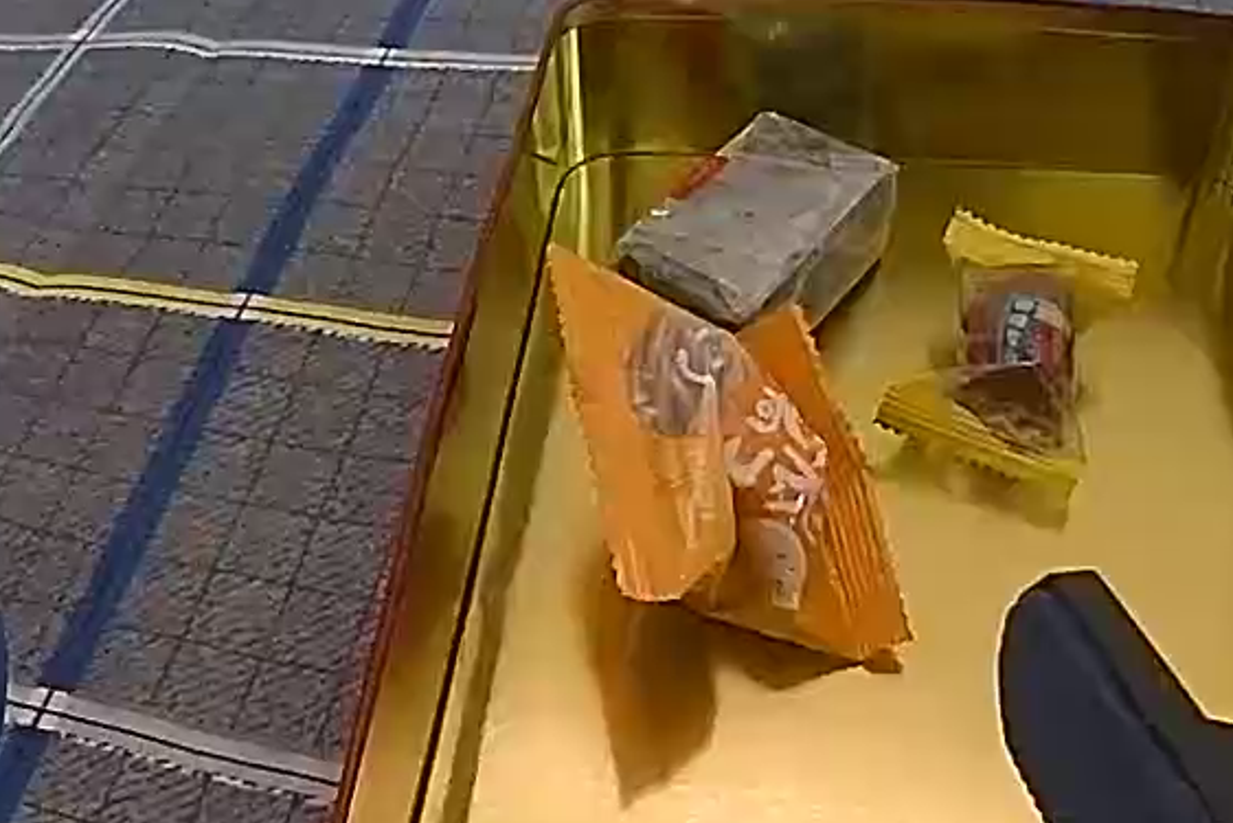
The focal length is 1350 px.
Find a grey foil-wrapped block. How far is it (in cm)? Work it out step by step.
Pixel: (788, 213)
Opposite edges: (691, 186), (864, 272)
Size in the image = sqrt((864 - 691)^2 + (272 - 186)^2) = 193 px
True size ≈ 4.2 cm
Distance = focal length * true size / size in the image = 1350 * 4.2 / 193 = 29.4 cm
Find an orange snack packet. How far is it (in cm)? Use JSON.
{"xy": [727, 461], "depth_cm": 21.8}
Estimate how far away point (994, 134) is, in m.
0.317
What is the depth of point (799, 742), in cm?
21.2
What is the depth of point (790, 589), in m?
0.216
